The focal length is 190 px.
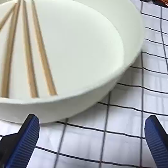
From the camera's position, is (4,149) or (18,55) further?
(18,55)

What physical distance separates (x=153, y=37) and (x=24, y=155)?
1.101 feet

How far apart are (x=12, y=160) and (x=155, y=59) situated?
29.5 centimetres

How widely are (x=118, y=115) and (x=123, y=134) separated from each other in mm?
27

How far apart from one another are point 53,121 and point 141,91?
0.447 feet

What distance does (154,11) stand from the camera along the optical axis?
384 millimetres

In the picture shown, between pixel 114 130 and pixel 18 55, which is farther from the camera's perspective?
pixel 18 55

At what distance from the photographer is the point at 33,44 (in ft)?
0.877

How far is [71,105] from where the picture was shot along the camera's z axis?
0.178 m

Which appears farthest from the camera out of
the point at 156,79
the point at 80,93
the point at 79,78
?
the point at 156,79

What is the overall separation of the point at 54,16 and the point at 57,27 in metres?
0.033

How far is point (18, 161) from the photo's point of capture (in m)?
0.081

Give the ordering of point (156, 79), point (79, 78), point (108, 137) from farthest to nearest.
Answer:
point (156, 79), point (79, 78), point (108, 137)

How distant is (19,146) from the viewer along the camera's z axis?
86 mm

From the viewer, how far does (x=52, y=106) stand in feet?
0.529

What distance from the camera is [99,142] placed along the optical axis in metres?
0.217

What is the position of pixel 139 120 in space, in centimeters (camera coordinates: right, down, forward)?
(7.1, 4.8, 24.1)

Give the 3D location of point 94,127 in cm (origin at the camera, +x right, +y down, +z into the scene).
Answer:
(1.3, 5.3, 22.8)

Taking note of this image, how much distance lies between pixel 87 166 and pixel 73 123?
0.055 metres

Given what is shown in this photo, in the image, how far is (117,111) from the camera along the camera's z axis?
246mm

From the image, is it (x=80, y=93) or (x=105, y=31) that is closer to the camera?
(x=80, y=93)

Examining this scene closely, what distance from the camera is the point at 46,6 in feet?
1.094

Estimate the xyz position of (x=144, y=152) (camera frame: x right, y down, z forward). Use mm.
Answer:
(71, 83, 214)
